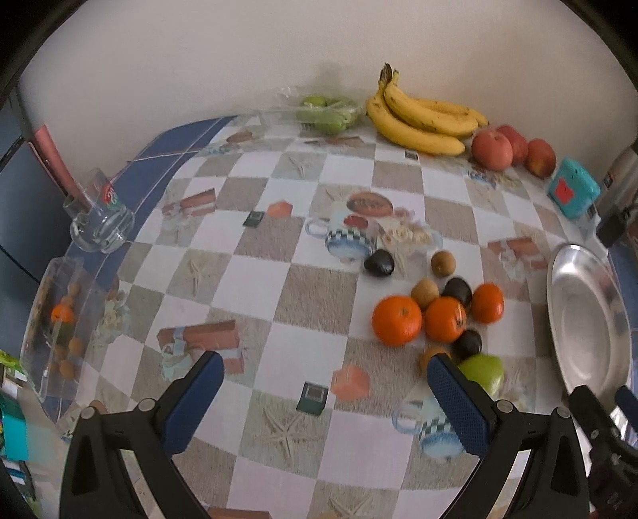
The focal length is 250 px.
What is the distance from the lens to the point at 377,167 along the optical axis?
0.299m

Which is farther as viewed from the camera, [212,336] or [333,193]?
[333,193]

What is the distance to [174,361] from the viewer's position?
0.629 feet

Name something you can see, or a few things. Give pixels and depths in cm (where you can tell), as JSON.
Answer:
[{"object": "glass mug", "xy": [99, 224]}, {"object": "green apple", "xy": [484, 372], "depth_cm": 14.4}, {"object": "plastic tray", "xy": [56, 330]}]

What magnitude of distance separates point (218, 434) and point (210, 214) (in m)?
0.249

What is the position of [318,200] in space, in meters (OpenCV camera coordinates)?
(-0.006, -0.094, 0.276)

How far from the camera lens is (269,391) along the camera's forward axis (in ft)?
0.585

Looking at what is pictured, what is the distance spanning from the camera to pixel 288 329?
205 mm

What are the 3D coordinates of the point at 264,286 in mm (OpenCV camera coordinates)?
(-55, 5, 226)

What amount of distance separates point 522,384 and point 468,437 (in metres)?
0.171

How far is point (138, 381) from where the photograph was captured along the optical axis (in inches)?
7.15

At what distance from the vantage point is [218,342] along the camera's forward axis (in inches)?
7.90

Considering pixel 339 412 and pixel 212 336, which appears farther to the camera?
pixel 212 336

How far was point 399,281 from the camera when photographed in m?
0.221

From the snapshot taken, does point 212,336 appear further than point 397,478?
Yes

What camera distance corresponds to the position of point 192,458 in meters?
0.148

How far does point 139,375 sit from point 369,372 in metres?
0.225

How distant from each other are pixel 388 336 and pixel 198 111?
2.100ft
